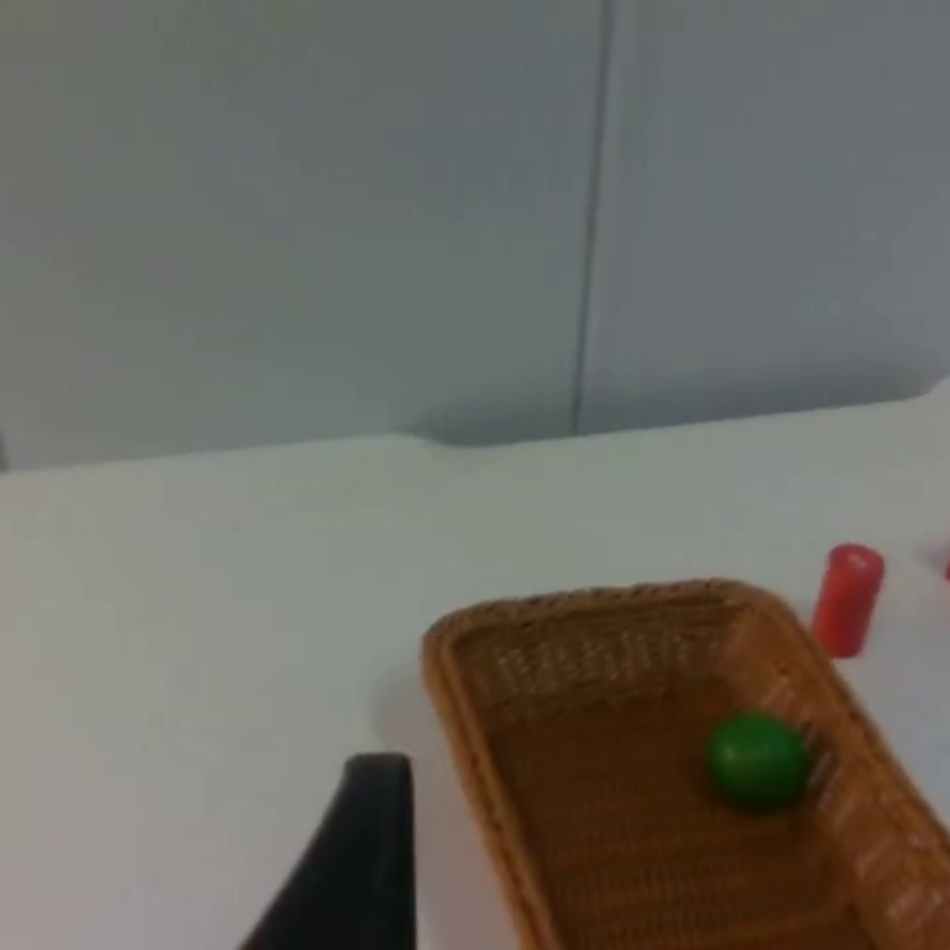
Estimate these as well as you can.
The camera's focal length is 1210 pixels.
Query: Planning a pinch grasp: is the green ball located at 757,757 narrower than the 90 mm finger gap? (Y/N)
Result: Y
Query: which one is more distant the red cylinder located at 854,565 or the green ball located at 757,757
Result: the red cylinder
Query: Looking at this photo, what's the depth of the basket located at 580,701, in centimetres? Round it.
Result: about 63 cm
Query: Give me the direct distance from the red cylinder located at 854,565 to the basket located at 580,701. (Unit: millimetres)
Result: about 166 mm
